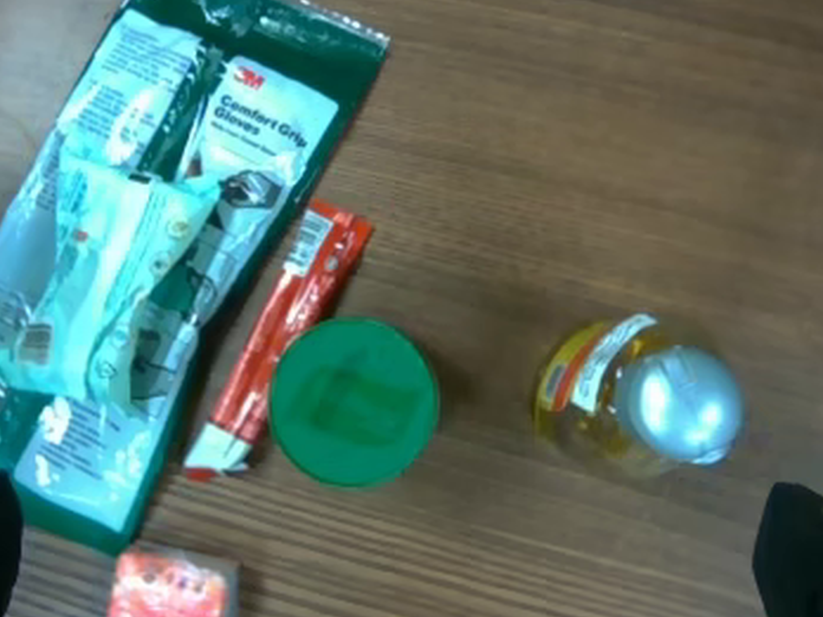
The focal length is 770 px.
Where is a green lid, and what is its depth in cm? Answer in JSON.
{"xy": [355, 384], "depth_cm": 29.9}
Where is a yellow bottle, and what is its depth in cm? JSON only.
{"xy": [639, 395], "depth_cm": 21.3}
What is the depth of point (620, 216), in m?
0.385
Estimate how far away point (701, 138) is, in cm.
38.8
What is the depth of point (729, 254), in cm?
37.8
